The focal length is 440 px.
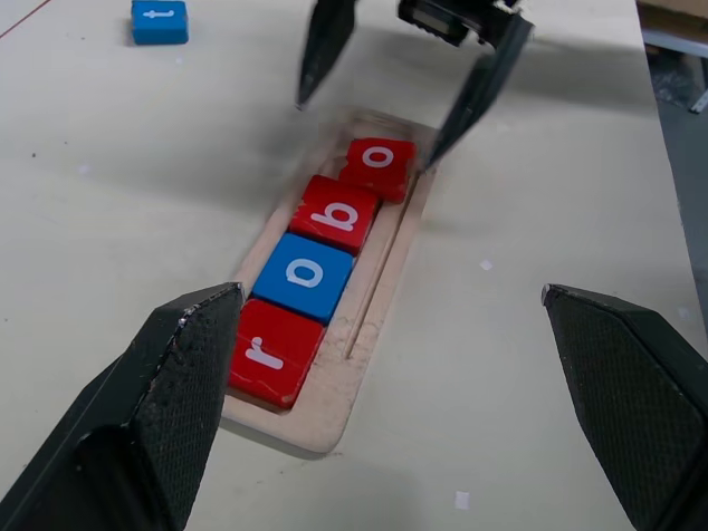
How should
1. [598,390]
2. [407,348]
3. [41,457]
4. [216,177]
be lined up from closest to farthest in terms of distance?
[41,457], [598,390], [407,348], [216,177]

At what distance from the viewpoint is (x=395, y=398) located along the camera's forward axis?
15.6 cm

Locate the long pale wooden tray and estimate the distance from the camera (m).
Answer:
(376, 305), 0.174 m

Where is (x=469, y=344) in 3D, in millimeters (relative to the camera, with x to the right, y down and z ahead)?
(45, 31, 170)

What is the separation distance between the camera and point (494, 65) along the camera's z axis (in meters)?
0.180

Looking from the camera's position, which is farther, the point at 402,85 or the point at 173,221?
the point at 402,85

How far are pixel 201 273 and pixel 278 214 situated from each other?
0.041m

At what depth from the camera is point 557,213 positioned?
0.694ft

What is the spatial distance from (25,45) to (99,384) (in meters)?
0.270

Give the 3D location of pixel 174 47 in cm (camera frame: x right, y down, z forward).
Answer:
(-10.5, -12.8, 25.6)

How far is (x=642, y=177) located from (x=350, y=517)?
221mm

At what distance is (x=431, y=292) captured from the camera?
18.2 centimetres

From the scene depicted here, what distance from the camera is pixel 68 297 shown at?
166 mm

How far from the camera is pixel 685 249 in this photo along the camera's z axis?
8.11 inches

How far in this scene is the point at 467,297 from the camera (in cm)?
18.2

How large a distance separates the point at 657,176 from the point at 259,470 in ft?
0.793

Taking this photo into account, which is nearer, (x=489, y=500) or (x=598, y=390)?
(x=598, y=390)

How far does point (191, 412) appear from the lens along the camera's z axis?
0.243 feet
